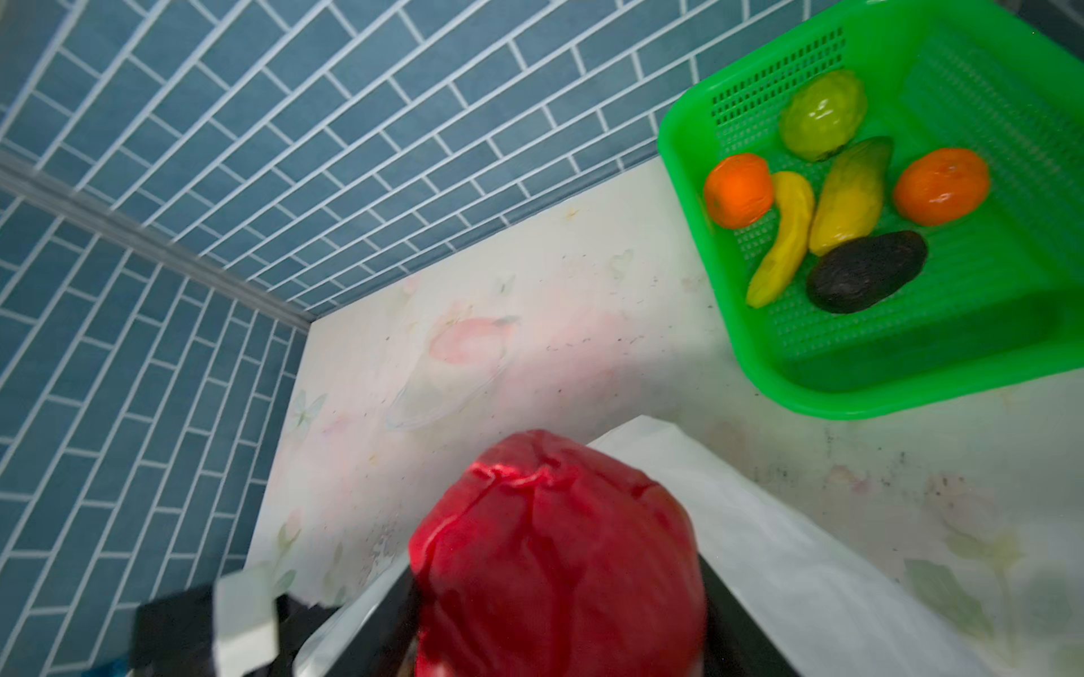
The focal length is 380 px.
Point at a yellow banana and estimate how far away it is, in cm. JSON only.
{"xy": [786, 234], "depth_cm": 37.9}
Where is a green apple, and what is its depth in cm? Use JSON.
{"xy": [825, 114], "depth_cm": 38.1}
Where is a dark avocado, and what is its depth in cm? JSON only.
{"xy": [867, 271], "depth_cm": 31.6}
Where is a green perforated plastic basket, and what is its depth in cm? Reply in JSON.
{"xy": [681, 140], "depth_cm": 43.4}
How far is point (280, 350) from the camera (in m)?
0.837
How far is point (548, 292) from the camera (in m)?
0.555
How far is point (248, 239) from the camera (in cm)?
70.5
